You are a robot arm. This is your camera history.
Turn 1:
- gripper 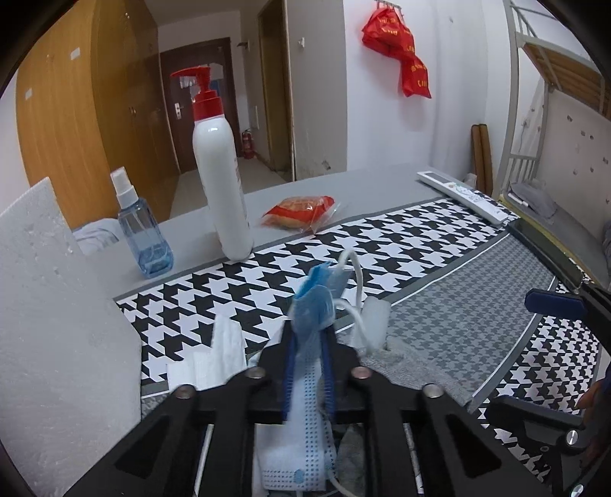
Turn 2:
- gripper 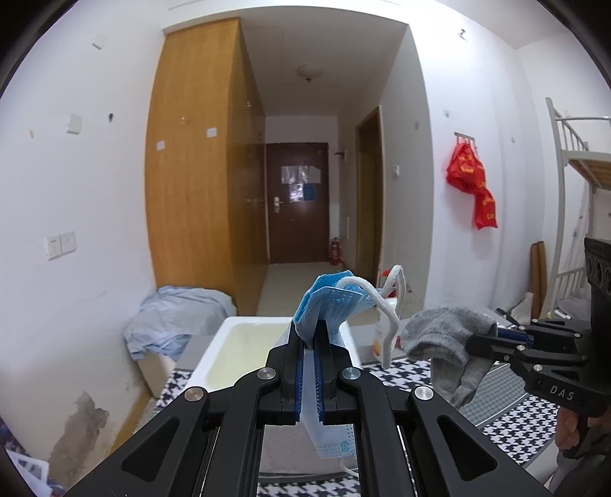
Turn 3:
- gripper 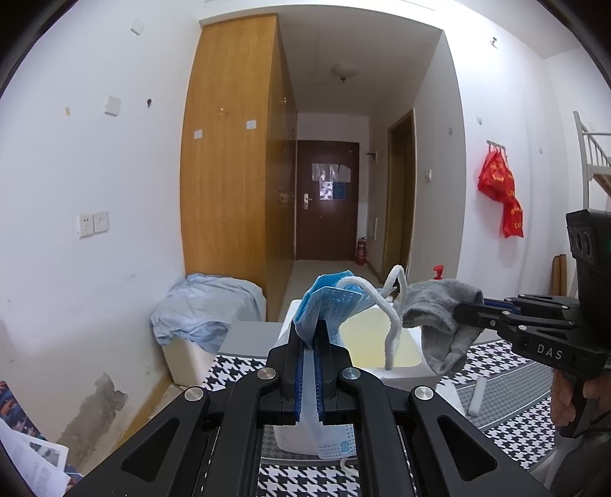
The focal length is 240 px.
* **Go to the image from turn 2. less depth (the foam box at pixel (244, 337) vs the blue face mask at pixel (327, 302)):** The blue face mask
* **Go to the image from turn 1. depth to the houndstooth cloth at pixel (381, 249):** 24.6 centimetres
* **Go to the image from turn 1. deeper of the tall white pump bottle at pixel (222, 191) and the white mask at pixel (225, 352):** The tall white pump bottle
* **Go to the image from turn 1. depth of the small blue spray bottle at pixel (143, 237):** 20.5 centimetres
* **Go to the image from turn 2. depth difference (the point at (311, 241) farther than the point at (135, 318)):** 291.6 centimetres
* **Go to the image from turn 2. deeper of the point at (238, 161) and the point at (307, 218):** The point at (307, 218)
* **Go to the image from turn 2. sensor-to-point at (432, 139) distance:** 118.1 centimetres
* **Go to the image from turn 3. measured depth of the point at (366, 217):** 383.2 centimetres
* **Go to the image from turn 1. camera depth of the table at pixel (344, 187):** 37.1 centimetres
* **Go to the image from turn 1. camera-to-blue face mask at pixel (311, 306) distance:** 9.5 centimetres
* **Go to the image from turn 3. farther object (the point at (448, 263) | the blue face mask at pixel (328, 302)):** The point at (448, 263)
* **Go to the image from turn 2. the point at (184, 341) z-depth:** 97.6 centimetres
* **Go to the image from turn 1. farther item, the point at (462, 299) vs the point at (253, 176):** The point at (253, 176)
